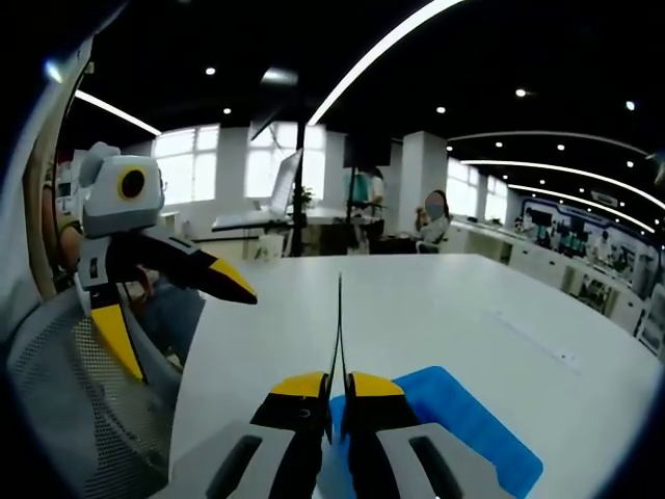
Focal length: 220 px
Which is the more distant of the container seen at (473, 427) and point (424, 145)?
Point (424, 145).
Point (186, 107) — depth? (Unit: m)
~2.325m.
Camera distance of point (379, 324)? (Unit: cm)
~36.1cm.
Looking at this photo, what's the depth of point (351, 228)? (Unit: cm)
~234.1cm.
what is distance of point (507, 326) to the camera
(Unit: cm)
~33.9cm.
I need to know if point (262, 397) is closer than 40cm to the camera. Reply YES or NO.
YES.
